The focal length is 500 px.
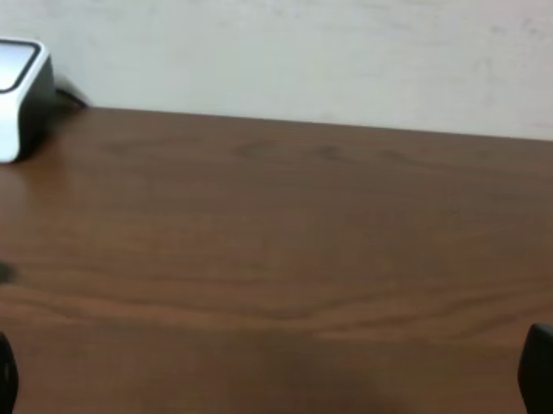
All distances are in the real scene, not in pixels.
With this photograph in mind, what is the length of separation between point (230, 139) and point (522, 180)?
0.310 meters

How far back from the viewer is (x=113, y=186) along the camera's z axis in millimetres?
440

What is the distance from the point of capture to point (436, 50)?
56.0cm

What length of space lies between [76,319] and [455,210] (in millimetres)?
333

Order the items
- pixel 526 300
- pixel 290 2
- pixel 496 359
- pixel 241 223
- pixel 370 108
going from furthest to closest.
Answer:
1. pixel 370 108
2. pixel 290 2
3. pixel 241 223
4. pixel 526 300
5. pixel 496 359

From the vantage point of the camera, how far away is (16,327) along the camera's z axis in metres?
0.295

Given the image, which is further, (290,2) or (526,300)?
(290,2)

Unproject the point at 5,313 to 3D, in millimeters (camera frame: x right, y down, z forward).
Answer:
(-168, 66, 304)

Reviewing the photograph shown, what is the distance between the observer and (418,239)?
417mm

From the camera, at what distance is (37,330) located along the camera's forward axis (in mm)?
295

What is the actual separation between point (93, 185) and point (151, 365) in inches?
8.35

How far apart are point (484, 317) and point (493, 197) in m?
0.182

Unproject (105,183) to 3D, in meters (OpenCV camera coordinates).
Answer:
(-0.154, -0.021, 0.444)

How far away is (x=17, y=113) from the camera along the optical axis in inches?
16.97

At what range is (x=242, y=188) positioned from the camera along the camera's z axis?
1.504ft

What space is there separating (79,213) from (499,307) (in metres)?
0.325

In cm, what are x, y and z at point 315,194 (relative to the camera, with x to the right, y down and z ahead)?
(3.5, -1.2, 46.3)

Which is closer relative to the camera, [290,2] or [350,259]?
[350,259]

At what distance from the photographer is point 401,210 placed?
1.486 ft

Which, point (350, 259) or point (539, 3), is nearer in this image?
point (350, 259)

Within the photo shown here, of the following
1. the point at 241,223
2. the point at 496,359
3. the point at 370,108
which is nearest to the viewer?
the point at 496,359

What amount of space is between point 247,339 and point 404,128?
0.391m

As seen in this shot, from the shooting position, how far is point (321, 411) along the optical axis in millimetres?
269
